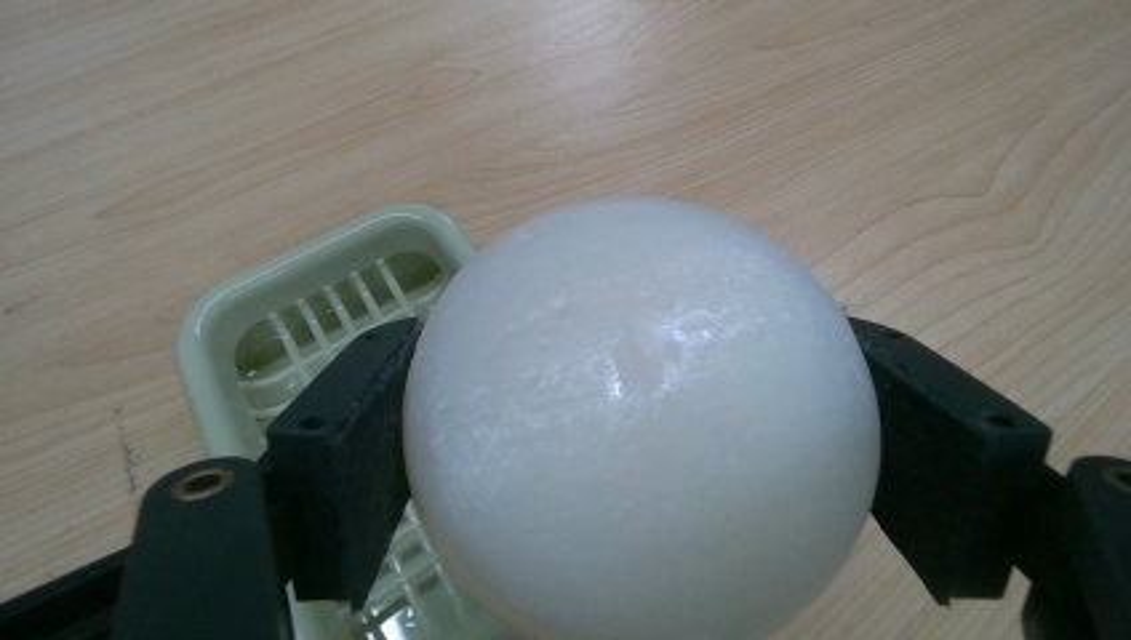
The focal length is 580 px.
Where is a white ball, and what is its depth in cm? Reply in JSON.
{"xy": [641, 417], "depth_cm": 6.6}
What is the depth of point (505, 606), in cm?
6.8
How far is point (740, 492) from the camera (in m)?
0.07
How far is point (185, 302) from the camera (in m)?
0.20
